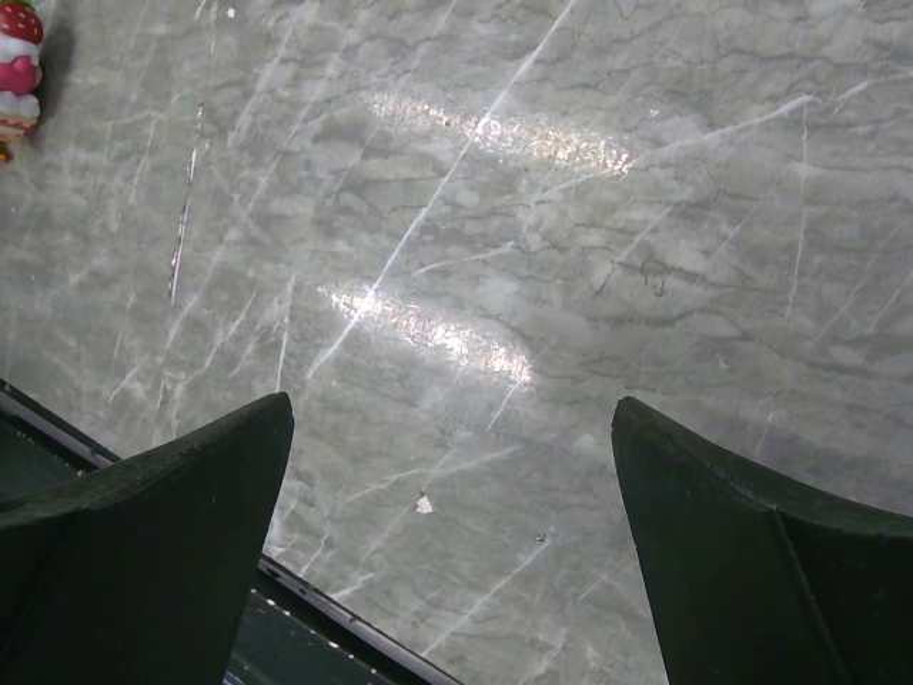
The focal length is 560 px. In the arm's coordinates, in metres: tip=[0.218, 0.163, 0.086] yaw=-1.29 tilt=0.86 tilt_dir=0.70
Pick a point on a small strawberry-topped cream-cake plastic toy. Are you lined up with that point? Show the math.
Small strawberry-topped cream-cake plastic toy: pixel (23, 114)
Where the gripper would land, going straight down: (542, 367)
Gap right in the picture ≈ -0.297 m
Gap up in the picture ≈ 0.126 m
Picture right, in the arm's axes = (cos(yaw), sin(yaw)) = (cos(-1.29), sin(-1.29)) = (0.277, -0.961)
Picture up, in the arm's axes = (-sin(yaw), cos(yaw)) = (0.961, 0.277)
Move = gap right · picture right + gap up · picture up = -0.297 · (0.277, -0.961) + 0.126 · (0.961, 0.277) = (0.039, 0.320) m
Target = tip + move = (0.218, 0.163) + (0.039, 0.320) = (0.257, 0.483) m
Length of the move = √(0.039² + 0.320²) = 0.322 m
Lined up (within 0.02 m)? 0.322 ≥ 0.02, so no
